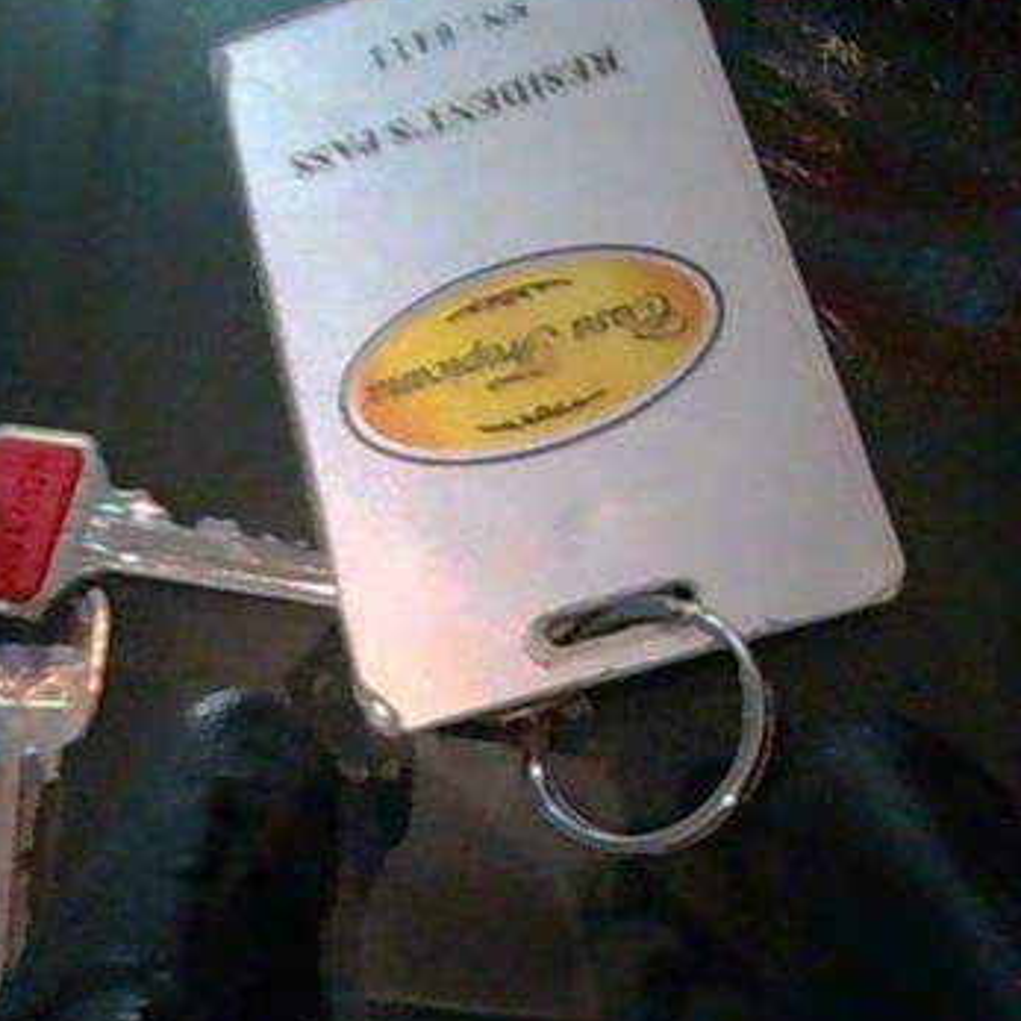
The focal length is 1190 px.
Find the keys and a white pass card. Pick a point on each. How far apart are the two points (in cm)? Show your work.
Keys: pixel (25, 639), depth ≈ 13.2 cm
White pass card: pixel (548, 333), depth ≈ 11.4 cm
Gap across the image ≈ 6.4 cm
Depth gap = 13.2 − 11.4 = 1.8 cm
Distance = √(gap across the image² + depth gap²) = √(6.4² + 1.8²) = 6.6 cm
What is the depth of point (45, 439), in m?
0.137
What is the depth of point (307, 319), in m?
0.121
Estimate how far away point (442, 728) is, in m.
0.118
